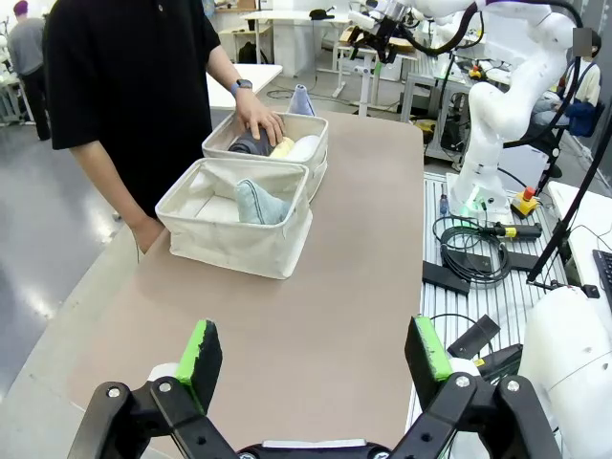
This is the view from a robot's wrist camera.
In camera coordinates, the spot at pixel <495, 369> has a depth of 649 mm.
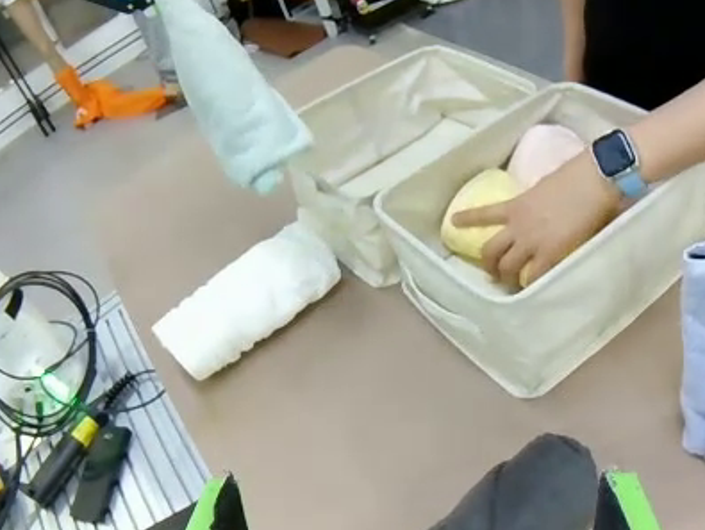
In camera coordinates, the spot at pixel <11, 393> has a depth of 925 mm.
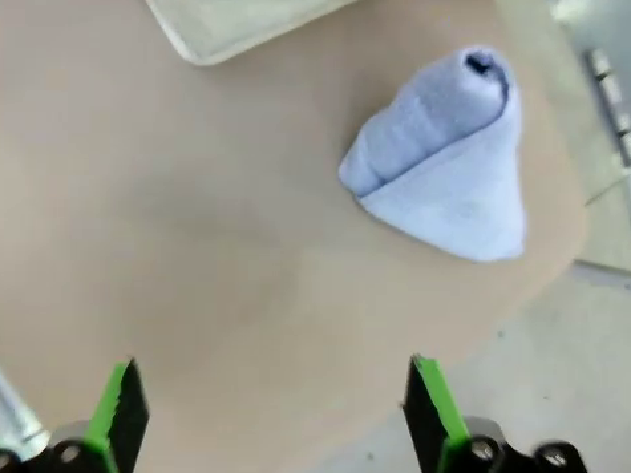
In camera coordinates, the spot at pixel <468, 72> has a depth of 233 mm.
